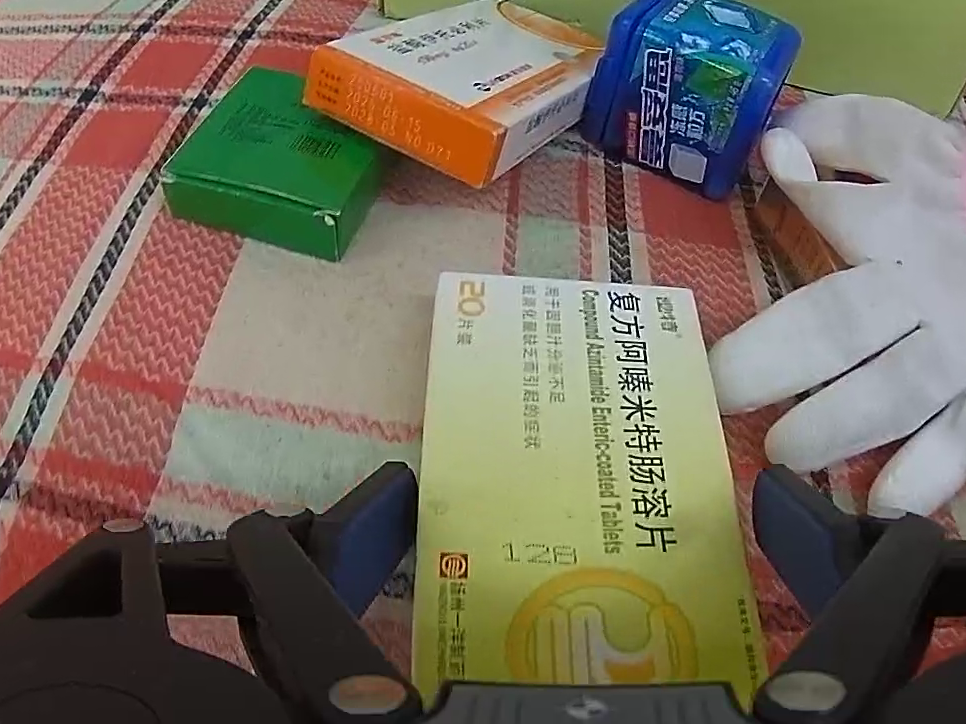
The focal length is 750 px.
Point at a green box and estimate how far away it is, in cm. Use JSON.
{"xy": [271, 166], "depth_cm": 19.8}
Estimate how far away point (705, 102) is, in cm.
23.1
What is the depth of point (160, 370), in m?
0.17
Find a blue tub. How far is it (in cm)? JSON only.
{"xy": [691, 86], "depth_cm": 22.9}
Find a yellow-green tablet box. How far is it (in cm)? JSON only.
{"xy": [581, 481], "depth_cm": 14.1}
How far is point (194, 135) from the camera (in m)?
0.20
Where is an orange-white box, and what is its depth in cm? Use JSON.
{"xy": [446, 96], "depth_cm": 19.7}
